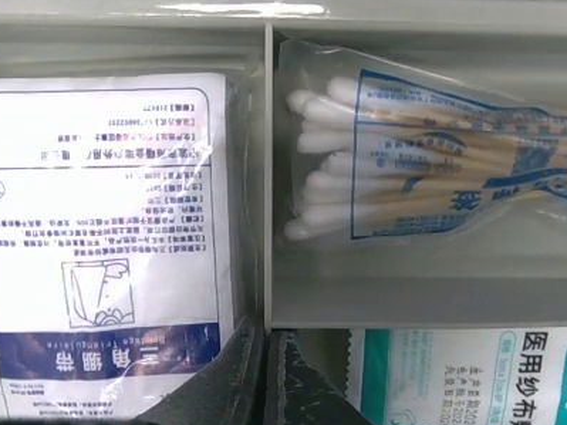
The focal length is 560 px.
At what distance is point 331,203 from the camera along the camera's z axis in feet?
0.468

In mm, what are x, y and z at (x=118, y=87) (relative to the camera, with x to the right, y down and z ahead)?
(-36, -27, 125)

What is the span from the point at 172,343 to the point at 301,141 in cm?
5.9

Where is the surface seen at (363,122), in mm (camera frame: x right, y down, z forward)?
(19, -21, 136)

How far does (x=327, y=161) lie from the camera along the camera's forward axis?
0.458 ft

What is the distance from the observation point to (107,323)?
13.3 cm

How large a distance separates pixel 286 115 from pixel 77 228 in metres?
0.058

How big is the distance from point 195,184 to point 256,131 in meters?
0.023

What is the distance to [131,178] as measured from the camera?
0.419 ft

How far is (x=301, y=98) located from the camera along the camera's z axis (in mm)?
139

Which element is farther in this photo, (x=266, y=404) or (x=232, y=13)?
(x=232, y=13)

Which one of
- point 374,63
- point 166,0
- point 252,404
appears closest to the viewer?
point 252,404

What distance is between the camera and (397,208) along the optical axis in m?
0.143

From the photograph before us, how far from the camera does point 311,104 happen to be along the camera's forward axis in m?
0.137

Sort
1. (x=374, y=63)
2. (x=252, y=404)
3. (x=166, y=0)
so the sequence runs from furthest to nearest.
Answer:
(x=374, y=63), (x=166, y=0), (x=252, y=404)

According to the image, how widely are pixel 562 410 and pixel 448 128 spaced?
9.6cm

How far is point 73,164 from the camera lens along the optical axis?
0.127 metres

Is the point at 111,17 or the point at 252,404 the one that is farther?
the point at 111,17

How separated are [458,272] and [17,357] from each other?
0.399 ft

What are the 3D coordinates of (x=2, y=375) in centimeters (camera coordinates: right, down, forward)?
(-7.0, 4.0, 13.5)

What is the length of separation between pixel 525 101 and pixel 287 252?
0.073 metres

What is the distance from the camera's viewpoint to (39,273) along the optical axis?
13.0cm

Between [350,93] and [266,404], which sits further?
[350,93]
